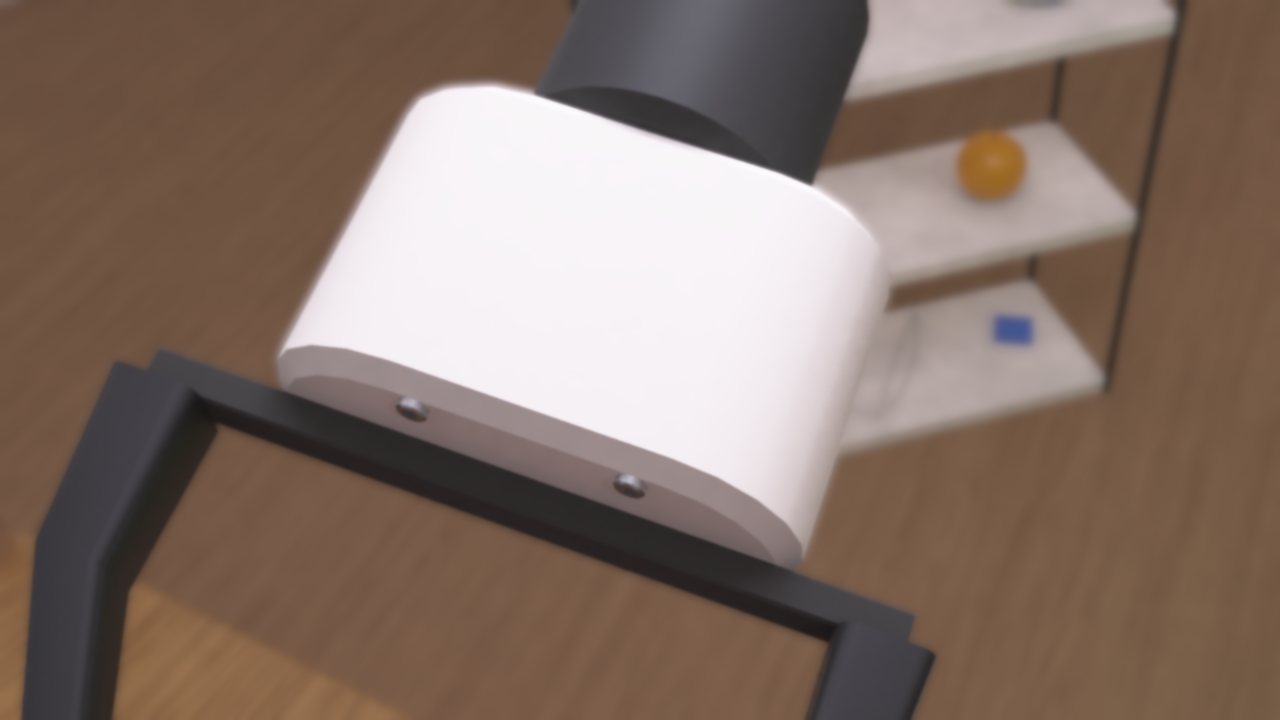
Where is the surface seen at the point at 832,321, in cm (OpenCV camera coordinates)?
(2.9, -0.6, 22.0)

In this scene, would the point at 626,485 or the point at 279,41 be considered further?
the point at 279,41

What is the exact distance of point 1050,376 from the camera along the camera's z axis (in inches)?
69.20

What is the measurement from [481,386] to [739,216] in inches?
1.89

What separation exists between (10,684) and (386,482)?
861 millimetres

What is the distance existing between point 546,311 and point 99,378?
6.027 feet

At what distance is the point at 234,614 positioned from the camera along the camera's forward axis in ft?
5.231

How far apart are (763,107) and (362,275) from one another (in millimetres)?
70

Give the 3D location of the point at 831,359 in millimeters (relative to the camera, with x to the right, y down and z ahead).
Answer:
(29, 0, 219)

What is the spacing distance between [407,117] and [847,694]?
0.118 metres

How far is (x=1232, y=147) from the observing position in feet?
6.933

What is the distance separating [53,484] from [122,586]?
1.681 metres

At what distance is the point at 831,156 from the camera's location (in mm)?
2170

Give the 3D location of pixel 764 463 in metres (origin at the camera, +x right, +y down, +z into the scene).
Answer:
(0.018, 0.015, 0.207)

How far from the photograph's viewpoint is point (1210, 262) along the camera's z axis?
1923 millimetres

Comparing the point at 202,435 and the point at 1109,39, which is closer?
the point at 202,435

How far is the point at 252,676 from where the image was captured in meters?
0.963

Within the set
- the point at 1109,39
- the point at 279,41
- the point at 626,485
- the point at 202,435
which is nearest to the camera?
the point at 626,485

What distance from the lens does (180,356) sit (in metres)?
0.227

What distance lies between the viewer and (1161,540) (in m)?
1.578

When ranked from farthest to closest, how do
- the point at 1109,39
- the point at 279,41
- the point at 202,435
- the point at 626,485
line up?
the point at 279,41
the point at 1109,39
the point at 202,435
the point at 626,485

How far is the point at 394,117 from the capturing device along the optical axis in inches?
92.17

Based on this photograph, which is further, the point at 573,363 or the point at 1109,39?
the point at 1109,39
